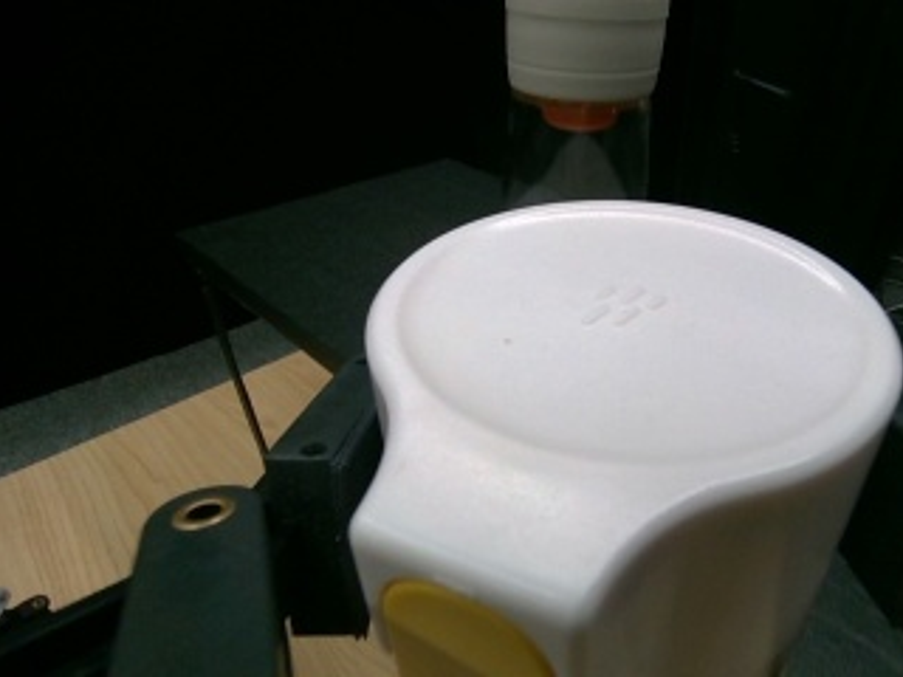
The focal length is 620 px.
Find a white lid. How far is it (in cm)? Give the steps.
Pixel: (582, 43)
Endpoints: (509, 50), (661, 50)
Apparent size = 661 - 509 = 152 px
Actual size ≈ 5.3 cm
Distance from the camera = focal length · actual size / apparent size = 620 · 5.3 / 152 = 21.6 cm
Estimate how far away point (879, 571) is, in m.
0.077
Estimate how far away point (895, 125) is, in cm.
184.8
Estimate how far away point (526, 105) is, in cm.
22.3
